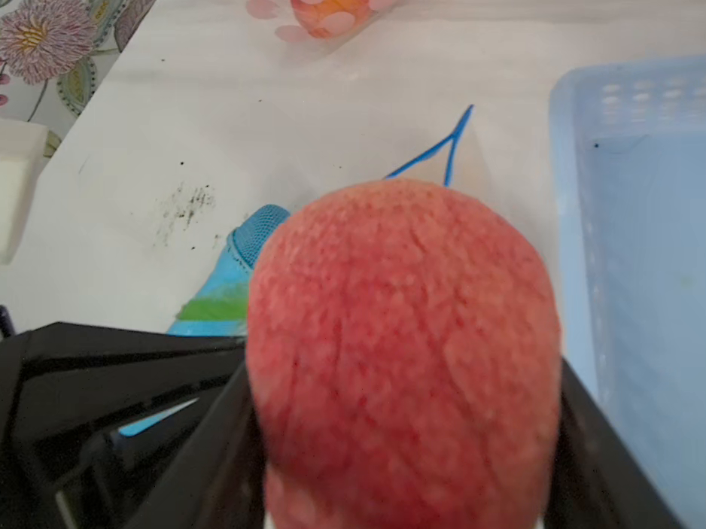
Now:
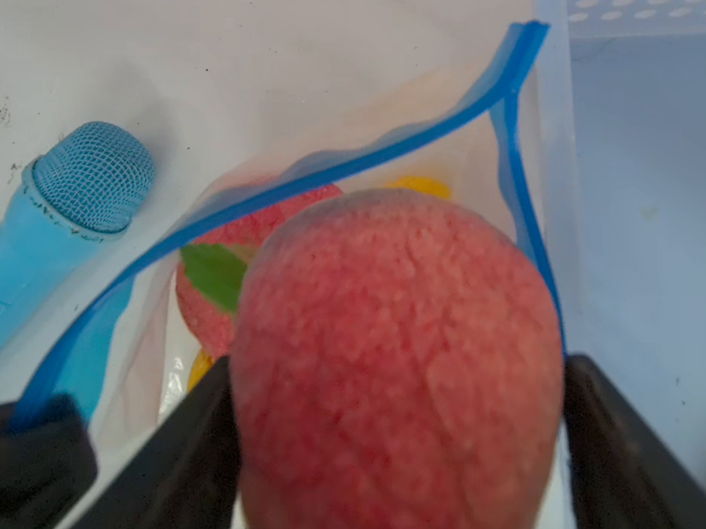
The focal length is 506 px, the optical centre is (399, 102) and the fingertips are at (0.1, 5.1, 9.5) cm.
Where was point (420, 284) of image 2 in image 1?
[429, 267]
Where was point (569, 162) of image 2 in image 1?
[575, 228]
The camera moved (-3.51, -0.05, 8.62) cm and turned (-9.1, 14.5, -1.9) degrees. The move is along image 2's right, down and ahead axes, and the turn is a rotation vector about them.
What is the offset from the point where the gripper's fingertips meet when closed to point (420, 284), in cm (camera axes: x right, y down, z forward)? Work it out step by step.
Match in image 1: (429, 267)
Lens distortion: small
Without the rotation = (429, 267) rotated by (9.1, -14.5, 1.9) degrees = (297, 182)
Shift in x = 297 - 420 = -123 px
Pixels from centre = 297 - 399 = -102 px
Depth = (focal length · move right - pixels from centre · move ahead) / shift = (506 · (-3.51) - (-102) · 8.62) / (-123) = (-1776.06 - (-879.24)) / (-123) = -896.82 / (-123) = 7.3 cm
Right of the camera = (x - centre x) · depth / focal length = (420 - 399) · 7.3 / 506 = 0.3 cm
Down from the camera = (y - centre y) · depth / focal length = (284 - 102) · 7.3 / 506 = 2.6 cm
From the fingertips = (right, down, depth) - fingertips = (0.3, 2.6, 7.3) - (0.1, 5.1, 9.5) = (0.2, -2.5, -2.2) cm
Between the fingers? no
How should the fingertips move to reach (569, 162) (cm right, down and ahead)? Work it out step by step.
Match in image 1: (575, 228)
Lens distortion: small
Without the rotation = (575, 228) rotated by (9.1, -14.5, 1.9) degrees = (435, 144)
Shift in x = 435 - 569 = -134 px
Pixels from centre = 435 - 399 = 36 px
Depth = (focal length · move right - pixels from centre · move ahead) / shift = (506 · (-3.51) - 36 · 8.62) / (-134) = (-1776.06 - 310.32) / (-134) = -2086.38 / (-134) = 15.6 cm
Right of the camera = (x - centre x) · depth / focal length = (569 - 399) · 15.6 / 506 = 5.2 cm
Down from the camera = (y - centre y) · depth / focal length = (162 - 102) · 15.6 / 506 = 1.8 cm
From the fingertips = (right, down, depth) - fingertips = (5.2, 1.8, 15.6) - (0.1, 5.1, 9.5) = (5.1, -3.3, 6.1) cm
Between the fingers? no
